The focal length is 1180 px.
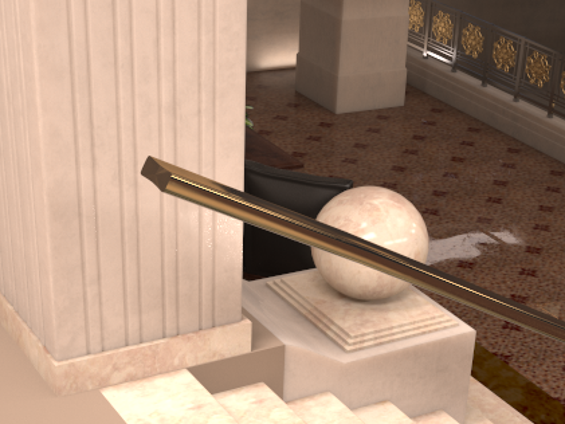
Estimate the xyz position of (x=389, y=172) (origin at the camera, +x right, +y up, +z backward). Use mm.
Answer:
(813, 296, -9037)

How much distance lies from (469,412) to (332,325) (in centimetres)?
89

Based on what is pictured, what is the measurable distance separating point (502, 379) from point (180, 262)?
104 inches

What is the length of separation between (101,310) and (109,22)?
3.17 feet

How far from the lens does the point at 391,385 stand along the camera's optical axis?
16.0 ft

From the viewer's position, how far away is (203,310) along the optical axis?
430cm

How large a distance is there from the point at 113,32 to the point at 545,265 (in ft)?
14.8

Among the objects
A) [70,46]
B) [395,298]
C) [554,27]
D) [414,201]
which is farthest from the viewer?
[554,27]

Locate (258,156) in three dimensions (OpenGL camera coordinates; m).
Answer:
(-0.15, 0.35, -7.93)

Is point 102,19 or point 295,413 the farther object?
point 295,413

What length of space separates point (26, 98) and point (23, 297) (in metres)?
0.80

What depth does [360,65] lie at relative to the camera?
10.2m

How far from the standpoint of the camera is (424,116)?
10.3m

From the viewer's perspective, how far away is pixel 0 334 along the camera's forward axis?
4492 mm

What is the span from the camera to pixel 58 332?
4.04m

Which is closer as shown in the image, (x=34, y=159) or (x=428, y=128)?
(x=34, y=159)

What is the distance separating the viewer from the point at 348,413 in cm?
455

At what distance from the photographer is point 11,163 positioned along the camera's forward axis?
13.4ft

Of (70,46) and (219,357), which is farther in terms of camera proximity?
(219,357)

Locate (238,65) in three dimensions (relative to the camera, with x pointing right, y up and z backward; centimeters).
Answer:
(-14, 47, -402)

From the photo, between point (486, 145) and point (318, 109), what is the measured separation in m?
1.52

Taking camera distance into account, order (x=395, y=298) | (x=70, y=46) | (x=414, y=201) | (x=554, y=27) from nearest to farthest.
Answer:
(x=70, y=46) → (x=395, y=298) → (x=414, y=201) → (x=554, y=27)

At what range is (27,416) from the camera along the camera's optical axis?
3.98 metres
